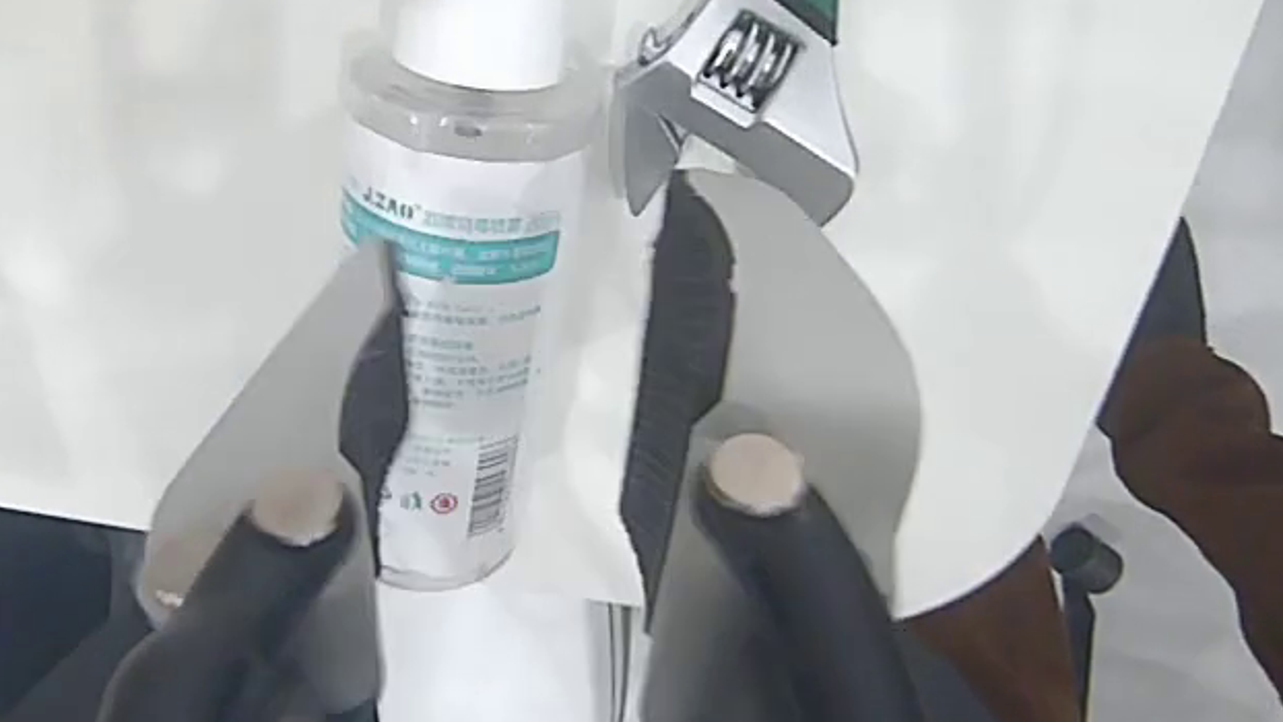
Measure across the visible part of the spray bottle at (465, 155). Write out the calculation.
True span ≈ 3.5 cm
Edges: (350, 154), (583, 157)
Apparent span = sqrt((583 - 350)^2 + (157 - 154)^2) = 233 px
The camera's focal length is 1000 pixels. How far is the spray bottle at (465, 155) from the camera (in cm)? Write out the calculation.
Distance from the camera = focal length * true span / apparent span = 1000 * 3.5 / 233 = 15.0 cm
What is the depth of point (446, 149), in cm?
14.5
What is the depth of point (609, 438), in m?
0.208
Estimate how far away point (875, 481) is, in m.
0.084
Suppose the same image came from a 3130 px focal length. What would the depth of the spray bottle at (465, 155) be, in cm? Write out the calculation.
Distance from the camera = focal length * true span / apparent span = 3130 * 3.5 / 233 = 47.0 cm
